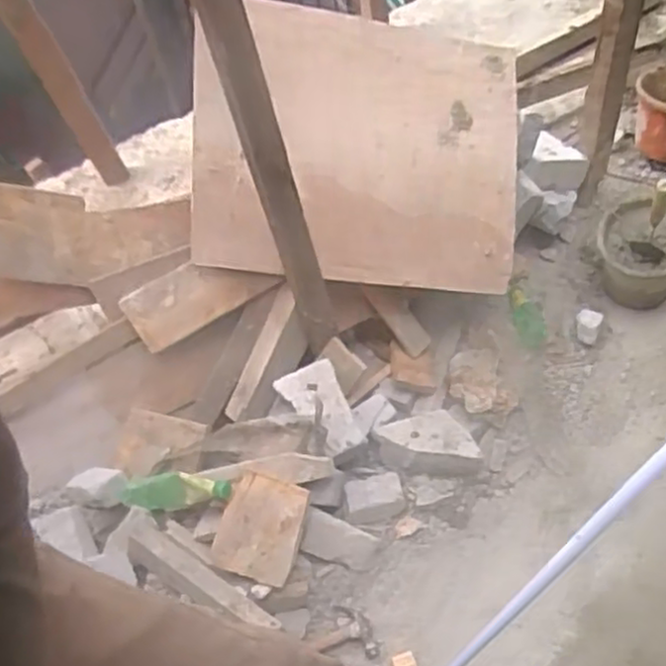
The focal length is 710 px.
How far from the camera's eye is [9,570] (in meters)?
0.375

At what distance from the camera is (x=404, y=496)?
143.6 centimetres

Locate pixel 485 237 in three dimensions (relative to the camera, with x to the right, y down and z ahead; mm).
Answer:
(336, -201, 1570)

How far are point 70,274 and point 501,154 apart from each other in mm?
914

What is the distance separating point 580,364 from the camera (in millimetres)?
1605

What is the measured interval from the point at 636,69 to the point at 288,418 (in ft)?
5.298

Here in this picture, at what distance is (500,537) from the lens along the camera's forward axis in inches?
54.23

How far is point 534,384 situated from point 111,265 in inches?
35.58

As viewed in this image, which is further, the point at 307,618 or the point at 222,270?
the point at 222,270

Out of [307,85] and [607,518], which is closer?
[607,518]

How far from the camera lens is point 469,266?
154.8cm

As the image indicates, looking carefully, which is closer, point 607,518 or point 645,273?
point 607,518

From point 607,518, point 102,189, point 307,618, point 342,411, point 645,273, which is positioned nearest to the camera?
point 607,518

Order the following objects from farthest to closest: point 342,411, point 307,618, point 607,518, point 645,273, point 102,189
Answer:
1. point 102,189
2. point 645,273
3. point 342,411
4. point 307,618
5. point 607,518

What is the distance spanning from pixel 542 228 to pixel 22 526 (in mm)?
1635

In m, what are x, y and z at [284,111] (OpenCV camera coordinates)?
(-0.080, -0.433, 1.602)

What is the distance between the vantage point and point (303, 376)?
1.495m

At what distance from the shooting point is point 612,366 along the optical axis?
1.587m

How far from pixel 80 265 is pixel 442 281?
712 millimetres

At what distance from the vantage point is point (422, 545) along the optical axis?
1.382 m

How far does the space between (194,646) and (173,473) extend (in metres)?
0.761

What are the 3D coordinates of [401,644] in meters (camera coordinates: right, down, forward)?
(0.125, 0.593, 1.273)

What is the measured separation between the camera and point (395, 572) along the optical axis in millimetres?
1357
